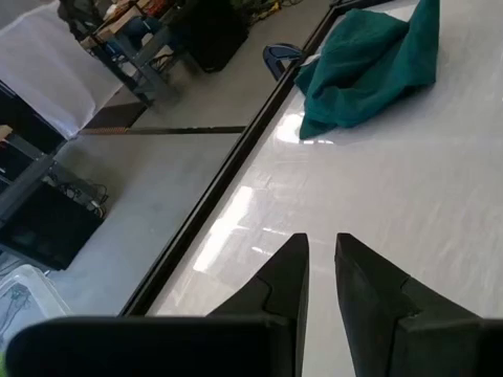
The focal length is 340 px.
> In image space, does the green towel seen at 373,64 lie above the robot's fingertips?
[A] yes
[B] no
[A]
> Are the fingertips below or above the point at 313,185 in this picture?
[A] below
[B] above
[A]
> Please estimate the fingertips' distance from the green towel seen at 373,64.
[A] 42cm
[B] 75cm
[A]
